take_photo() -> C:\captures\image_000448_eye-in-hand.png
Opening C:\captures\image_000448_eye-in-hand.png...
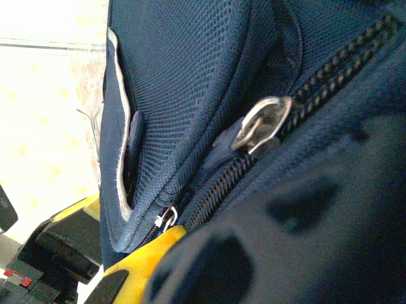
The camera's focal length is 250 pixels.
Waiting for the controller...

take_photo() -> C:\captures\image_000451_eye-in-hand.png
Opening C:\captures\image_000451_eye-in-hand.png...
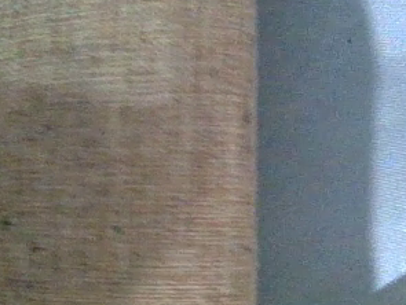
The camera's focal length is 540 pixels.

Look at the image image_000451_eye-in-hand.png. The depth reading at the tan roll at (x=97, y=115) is 7.9cm.
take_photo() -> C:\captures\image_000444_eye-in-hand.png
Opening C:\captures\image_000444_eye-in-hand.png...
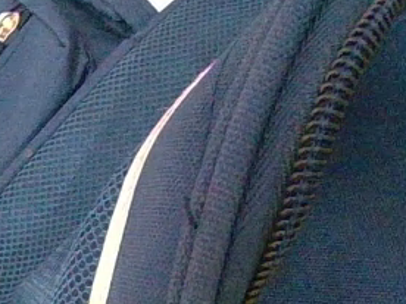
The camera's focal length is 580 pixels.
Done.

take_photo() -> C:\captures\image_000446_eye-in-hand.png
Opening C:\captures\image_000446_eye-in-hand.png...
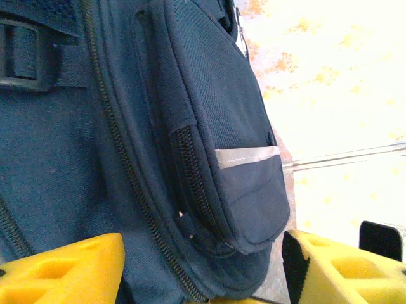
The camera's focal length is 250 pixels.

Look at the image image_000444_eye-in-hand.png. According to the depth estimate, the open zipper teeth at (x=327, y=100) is 8.9cm from the camera.
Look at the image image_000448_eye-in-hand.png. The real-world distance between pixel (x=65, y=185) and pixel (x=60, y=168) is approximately 4.9cm.
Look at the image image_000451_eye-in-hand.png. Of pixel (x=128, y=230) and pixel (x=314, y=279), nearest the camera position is pixel (x=128, y=230).
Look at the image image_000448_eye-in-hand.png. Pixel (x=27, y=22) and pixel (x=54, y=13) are 7.2cm apart.
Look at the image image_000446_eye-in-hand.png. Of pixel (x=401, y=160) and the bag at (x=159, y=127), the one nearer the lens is the bag at (x=159, y=127).
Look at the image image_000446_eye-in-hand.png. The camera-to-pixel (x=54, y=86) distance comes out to 12.6cm.
